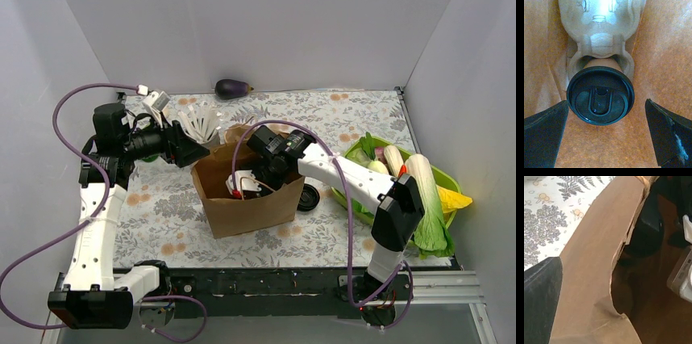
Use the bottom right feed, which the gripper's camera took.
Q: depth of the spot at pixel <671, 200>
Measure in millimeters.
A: Its depth is about 300 mm.
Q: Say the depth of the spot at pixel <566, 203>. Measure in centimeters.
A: I'd estimate 50.8 cm.
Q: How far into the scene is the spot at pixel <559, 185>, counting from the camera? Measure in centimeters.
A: Close to 51.1 cm.
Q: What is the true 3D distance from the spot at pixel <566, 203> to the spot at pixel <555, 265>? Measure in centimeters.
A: The distance is about 38.0 cm.
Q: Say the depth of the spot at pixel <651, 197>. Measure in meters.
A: 0.284 m.
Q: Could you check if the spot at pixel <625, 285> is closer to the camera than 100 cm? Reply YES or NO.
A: YES
